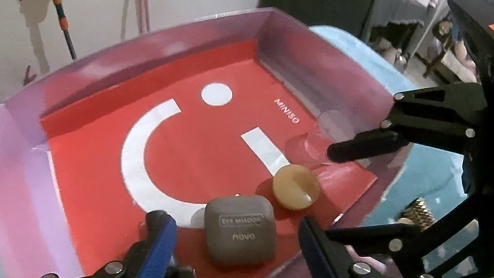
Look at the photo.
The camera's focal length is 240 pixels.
Find the true width of the grey-brown eye shadow case near (238, 235).
=> 48 mm.
Report the point-to-point distance between the grey-brown eye shadow case near (238, 235) and the tan round disc near (296, 187).
=> 60 mm.
